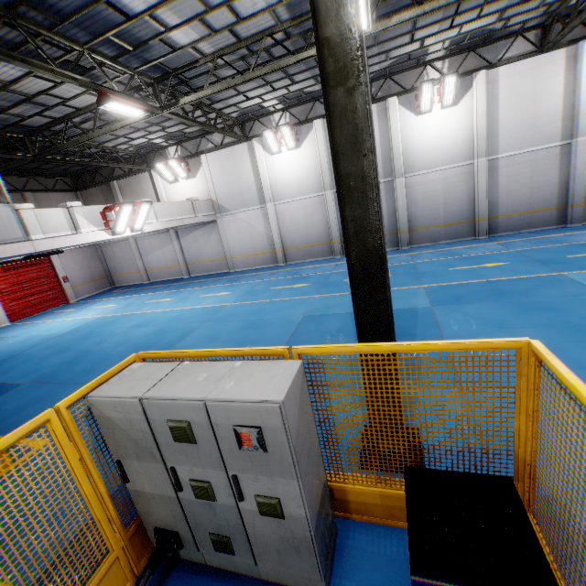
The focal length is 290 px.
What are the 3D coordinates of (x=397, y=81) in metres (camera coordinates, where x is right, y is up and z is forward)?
(5.42, 10.95, 15.14)

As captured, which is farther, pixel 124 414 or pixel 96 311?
pixel 96 311

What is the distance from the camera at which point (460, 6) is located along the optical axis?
1029cm

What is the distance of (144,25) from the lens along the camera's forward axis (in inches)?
324

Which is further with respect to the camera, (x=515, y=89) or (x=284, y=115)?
(x=284, y=115)

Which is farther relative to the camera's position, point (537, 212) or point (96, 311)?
point (96, 311)

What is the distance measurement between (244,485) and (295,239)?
17549 mm

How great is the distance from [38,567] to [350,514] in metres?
2.98

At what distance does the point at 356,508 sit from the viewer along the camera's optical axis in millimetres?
3363

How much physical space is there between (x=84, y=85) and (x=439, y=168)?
1576 cm

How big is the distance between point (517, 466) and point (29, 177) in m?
28.5

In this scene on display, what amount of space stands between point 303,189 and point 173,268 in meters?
12.1

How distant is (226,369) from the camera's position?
284 cm

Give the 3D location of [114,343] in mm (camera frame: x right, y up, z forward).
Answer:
(-6719, -1917, 11055)

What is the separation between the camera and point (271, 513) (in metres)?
2.58

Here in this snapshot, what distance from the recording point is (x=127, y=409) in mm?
2740

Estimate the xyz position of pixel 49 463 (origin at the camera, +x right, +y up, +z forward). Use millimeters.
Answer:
(-2170, -1524, 2615)

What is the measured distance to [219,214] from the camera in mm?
20297

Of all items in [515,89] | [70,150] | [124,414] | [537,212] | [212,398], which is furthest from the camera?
[70,150]

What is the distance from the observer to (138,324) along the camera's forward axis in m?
12.9

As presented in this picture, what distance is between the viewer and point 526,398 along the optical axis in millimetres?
2398

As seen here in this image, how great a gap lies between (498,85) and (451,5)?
27.4 ft

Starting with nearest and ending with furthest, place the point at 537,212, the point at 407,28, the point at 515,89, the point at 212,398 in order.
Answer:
1. the point at 212,398
2. the point at 407,28
3. the point at 515,89
4. the point at 537,212
